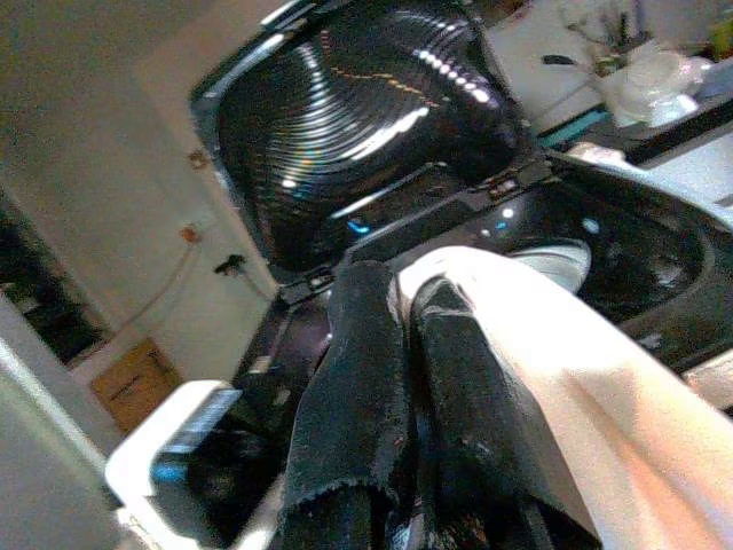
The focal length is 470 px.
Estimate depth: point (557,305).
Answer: 4.0 inches.
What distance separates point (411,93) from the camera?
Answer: 26.2 inches.
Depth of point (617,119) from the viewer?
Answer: 38.9 inches.
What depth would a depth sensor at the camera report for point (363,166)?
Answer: 27.5 inches.
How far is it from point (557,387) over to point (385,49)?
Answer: 25.7 inches.
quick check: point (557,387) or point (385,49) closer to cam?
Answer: Point (557,387).
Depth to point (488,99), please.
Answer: 25.7 inches.
